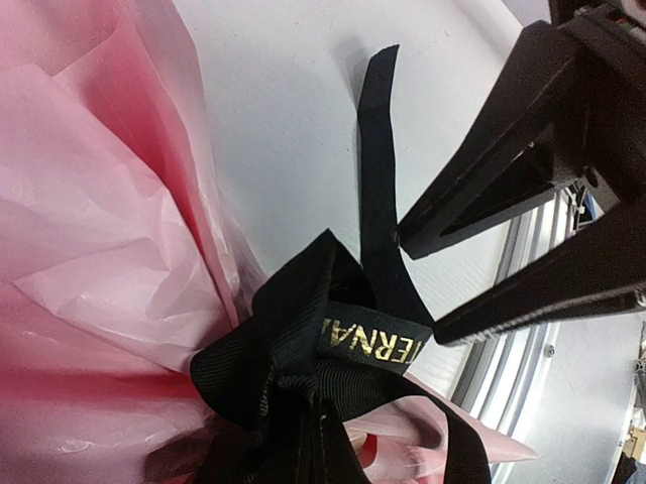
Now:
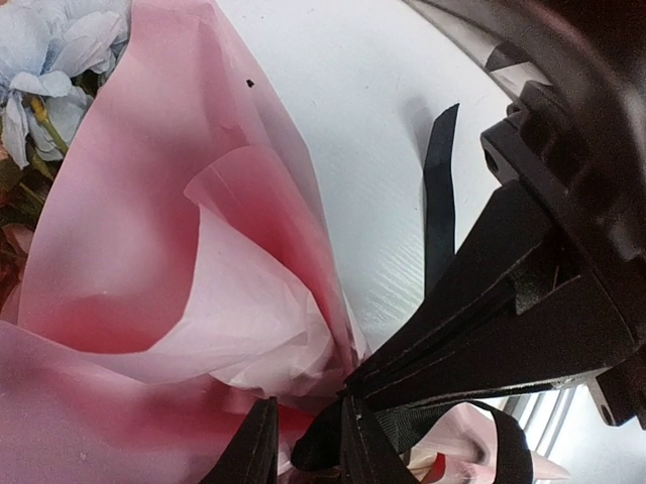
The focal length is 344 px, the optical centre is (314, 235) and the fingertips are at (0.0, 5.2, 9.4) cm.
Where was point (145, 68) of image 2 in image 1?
out of view
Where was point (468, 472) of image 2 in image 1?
[414, 456]
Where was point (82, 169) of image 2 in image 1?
out of view
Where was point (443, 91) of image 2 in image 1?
[383, 34]
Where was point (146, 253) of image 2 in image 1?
out of view
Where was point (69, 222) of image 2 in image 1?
out of view
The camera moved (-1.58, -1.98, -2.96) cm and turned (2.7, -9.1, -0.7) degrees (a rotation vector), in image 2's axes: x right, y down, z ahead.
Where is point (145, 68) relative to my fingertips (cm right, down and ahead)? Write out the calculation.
In image 1: out of view, so can't triangulate
Depth by eye ~ 11.9 cm
Right of the camera ~ -7.0 cm
Down from the camera ~ -6.9 cm
From the fingertips = (right, down, depth) - fingertips = (-7.0, -6.9, 11.9) - (0.0, 5.2, 9.4) = (-7.0, -12.1, 2.5) cm
Between the fingers? no
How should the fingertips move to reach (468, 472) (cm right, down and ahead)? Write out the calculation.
In image 1: (414, 456)
Lens distortion: too large to triangulate
Depth by eye ~ 11.9 cm
Right of the camera ~ 7.0 cm
Down from the camera ~ 10.7 cm
From the fingertips = (right, down, depth) - fingertips = (7.0, 10.7, 11.9) - (0.0, 5.2, 9.4) = (7.0, 5.5, 2.5) cm
Between the fingers? no
